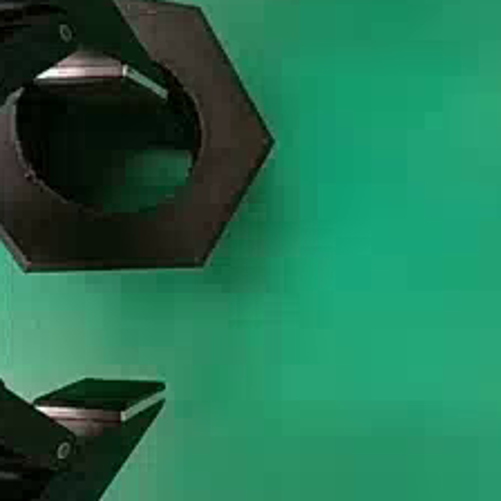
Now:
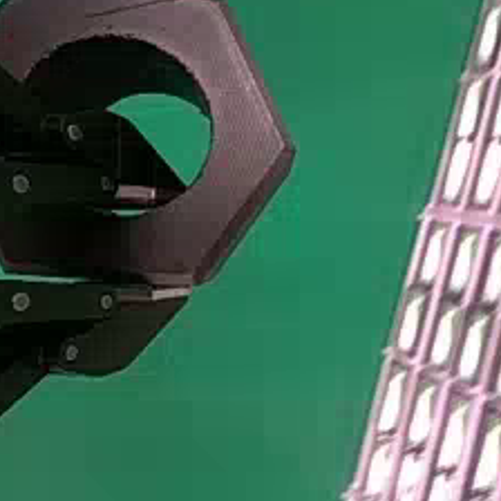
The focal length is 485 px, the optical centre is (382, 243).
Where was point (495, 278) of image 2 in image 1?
out of view
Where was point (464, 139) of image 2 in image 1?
out of view
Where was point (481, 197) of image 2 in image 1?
out of view
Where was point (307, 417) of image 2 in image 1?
out of view
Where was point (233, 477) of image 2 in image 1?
out of view
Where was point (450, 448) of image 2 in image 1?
out of view
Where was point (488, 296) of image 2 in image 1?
out of view
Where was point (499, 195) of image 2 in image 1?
out of view
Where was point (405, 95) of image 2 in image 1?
out of view
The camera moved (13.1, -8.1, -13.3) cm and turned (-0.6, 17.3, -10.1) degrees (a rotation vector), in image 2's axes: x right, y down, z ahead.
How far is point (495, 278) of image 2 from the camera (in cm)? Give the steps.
Match in image 1: out of view, so can't triangulate
Estimated depth ≈ 46.7 cm
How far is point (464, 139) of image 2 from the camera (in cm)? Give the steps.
Match in image 1: out of view, so can't triangulate
Estimated depth ≈ 53.6 cm
